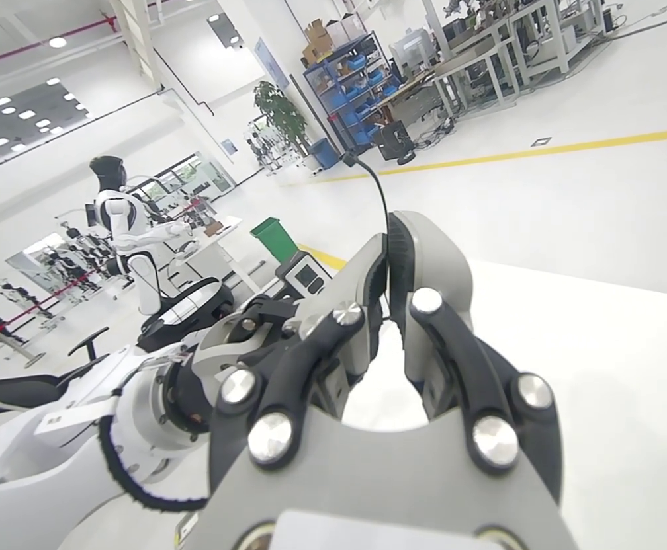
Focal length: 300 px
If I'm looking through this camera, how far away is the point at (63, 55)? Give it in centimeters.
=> about 556.4 centimeters
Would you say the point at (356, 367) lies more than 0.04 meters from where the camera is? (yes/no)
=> yes
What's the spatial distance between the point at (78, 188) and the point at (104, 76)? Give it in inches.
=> about 85.6 inches
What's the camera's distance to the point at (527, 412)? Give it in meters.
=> about 0.062 meters
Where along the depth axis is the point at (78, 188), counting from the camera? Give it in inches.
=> about 236.3 inches
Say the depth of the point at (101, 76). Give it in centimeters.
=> about 590.1 centimeters
